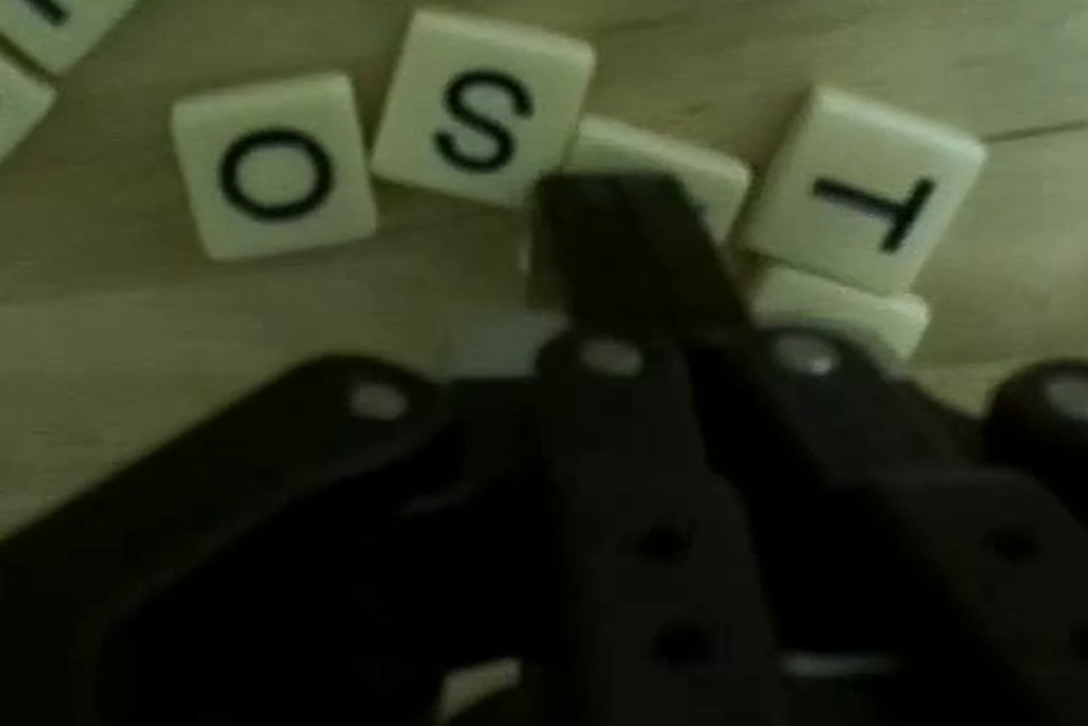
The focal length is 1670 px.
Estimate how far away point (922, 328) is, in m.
0.180
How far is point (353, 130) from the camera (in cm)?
16.9
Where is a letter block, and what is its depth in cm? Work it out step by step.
Position in the image: (495, 80)
Edges: (391, 86), (574, 132)
Apparent size = sqrt((574 - 391)^2 + (132 - 86)^2) = 189 px
True size: about 1.9 cm
Depth = focal length * true size / apparent size = 1670 * 1.9 / 189 = 16.8 cm
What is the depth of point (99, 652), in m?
0.094
